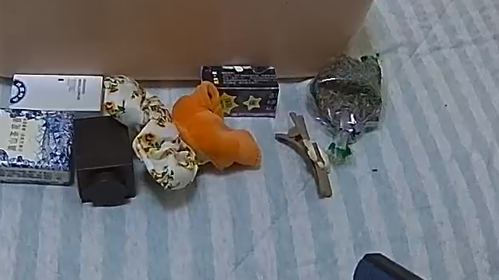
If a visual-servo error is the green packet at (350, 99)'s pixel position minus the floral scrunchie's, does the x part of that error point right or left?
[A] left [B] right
B
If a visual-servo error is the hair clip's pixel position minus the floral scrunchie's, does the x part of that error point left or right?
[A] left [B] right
B
